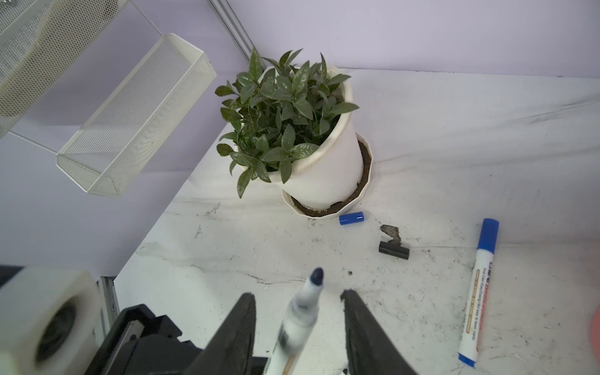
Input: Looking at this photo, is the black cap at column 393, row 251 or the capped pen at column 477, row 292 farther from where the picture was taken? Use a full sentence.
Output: Comparing the capped pen at column 477, row 292 and the black cap at column 393, row 251, the more distant object is the black cap.
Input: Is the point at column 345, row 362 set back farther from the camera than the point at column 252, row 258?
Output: no
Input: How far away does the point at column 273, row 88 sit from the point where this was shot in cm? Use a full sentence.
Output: The camera depth at the point at column 273, row 88 is 20.2 cm.
